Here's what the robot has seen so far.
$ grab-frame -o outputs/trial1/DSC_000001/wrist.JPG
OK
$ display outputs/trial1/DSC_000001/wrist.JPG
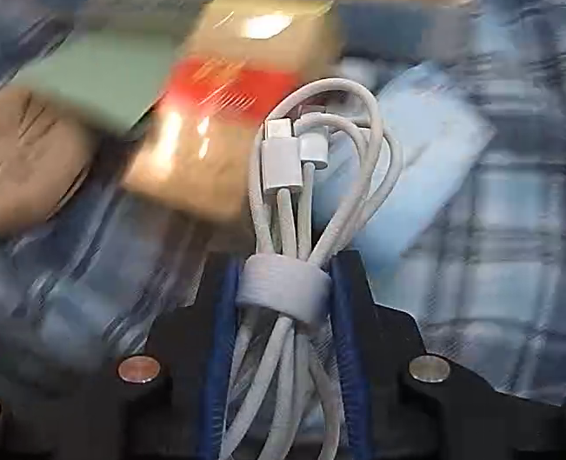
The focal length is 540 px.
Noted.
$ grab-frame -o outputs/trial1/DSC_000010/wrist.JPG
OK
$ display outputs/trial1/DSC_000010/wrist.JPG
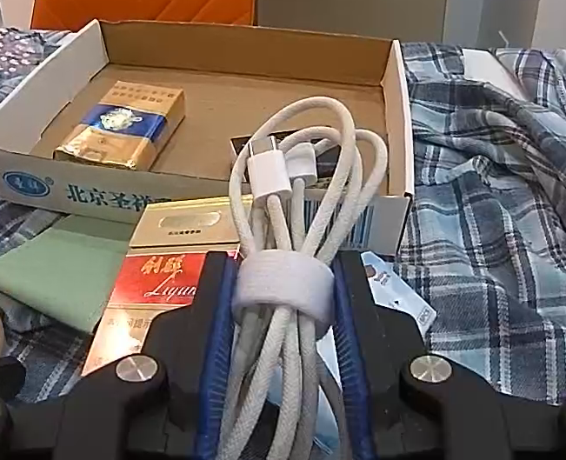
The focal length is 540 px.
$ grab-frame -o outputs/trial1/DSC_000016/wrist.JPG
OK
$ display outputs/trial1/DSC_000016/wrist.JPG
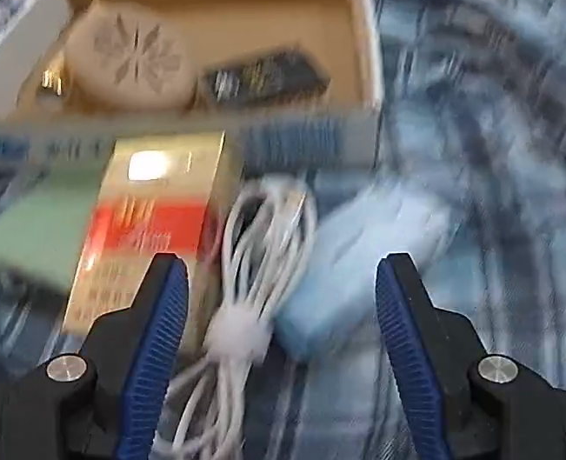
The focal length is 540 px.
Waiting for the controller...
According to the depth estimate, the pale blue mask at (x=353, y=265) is 19.4 cm from the camera.
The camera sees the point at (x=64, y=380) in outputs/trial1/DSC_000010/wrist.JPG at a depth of 20.8 cm.
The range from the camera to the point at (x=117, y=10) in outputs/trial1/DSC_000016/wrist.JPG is 28.6 cm.
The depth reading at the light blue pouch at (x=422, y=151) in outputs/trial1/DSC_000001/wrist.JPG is 18.7 cm.
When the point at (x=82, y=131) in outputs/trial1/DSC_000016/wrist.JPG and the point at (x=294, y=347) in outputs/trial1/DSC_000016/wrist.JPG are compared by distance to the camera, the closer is the point at (x=294, y=347) in outputs/trial1/DSC_000016/wrist.JPG.
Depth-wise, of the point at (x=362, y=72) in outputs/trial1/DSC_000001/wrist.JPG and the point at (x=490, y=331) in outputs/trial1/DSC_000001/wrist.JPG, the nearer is the point at (x=490, y=331) in outputs/trial1/DSC_000001/wrist.JPG.
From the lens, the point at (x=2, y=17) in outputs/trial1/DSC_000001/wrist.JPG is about 26.1 cm away.
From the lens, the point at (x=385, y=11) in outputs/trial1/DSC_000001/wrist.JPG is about 21.2 cm away.
